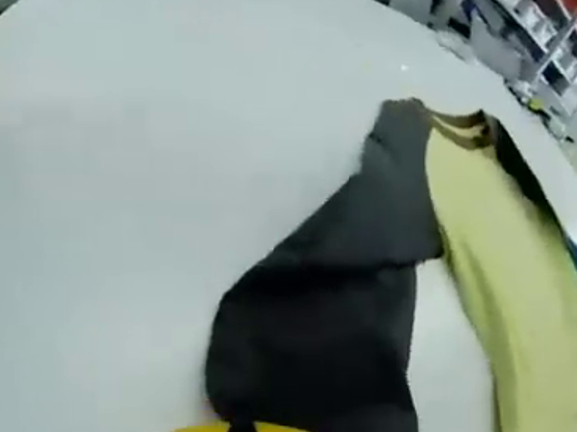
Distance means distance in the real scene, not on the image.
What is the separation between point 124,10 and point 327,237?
360 millimetres

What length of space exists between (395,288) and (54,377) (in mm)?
181

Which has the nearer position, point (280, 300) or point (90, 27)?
point (280, 300)

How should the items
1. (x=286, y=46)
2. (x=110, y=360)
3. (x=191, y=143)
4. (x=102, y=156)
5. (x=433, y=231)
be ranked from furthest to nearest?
(x=286, y=46) → (x=433, y=231) → (x=191, y=143) → (x=102, y=156) → (x=110, y=360)

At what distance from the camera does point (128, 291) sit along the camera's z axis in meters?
0.14

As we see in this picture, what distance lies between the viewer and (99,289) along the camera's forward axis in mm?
130

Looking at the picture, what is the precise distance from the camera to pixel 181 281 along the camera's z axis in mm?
147

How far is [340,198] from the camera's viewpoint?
0.20 m

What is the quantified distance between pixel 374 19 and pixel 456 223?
63.7 cm

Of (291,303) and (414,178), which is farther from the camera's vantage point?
(414,178)

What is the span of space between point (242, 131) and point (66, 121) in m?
0.12

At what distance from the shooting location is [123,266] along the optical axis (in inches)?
5.54

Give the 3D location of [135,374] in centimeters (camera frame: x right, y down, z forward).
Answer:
(-6.2, 6.4, 11.5)

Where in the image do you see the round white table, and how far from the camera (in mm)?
(82, 181), 159 mm

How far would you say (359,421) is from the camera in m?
0.13

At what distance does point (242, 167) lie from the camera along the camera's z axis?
8.10 inches

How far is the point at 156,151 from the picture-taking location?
0.623 feet

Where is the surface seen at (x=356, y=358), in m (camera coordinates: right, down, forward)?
(0.034, 0.067, 0.148)
